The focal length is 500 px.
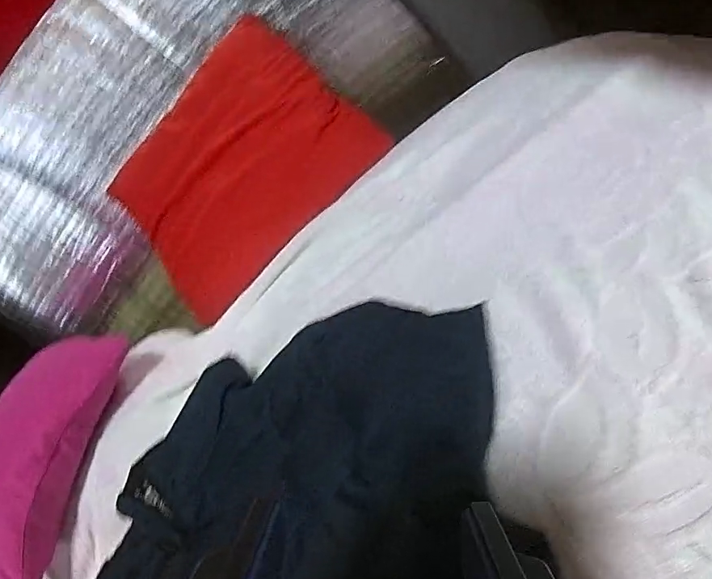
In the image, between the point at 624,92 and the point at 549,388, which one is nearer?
the point at 549,388

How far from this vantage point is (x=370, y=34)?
0.827 metres

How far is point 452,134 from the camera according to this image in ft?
1.700

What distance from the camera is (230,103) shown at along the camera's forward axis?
75.5cm

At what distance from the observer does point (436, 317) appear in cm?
28.6

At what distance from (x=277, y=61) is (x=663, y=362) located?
2.440 ft

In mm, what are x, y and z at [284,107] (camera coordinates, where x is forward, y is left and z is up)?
(726, 108, 284)

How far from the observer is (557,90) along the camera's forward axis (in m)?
0.425

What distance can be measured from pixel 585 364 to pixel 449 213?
21.5cm

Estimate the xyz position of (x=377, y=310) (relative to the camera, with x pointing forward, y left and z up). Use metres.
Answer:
(0.313, -0.013, -0.013)

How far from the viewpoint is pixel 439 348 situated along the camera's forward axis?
10.28 inches

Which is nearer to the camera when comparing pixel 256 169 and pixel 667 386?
pixel 667 386

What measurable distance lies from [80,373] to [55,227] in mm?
494

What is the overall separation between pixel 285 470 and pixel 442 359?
0.119 metres

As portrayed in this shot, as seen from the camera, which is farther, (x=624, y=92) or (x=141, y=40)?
(x=141, y=40)

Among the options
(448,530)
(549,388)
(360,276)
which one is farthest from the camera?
(360,276)

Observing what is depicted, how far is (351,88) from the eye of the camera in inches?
34.39

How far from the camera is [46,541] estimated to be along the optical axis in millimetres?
489

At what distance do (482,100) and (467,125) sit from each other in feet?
0.168

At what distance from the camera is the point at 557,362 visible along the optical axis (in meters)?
0.239

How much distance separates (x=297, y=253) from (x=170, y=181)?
335 millimetres

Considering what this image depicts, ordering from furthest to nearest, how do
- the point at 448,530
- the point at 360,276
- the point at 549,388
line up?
the point at 360,276
the point at 549,388
the point at 448,530

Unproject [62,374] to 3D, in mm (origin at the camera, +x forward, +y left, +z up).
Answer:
(539, 368, -91)
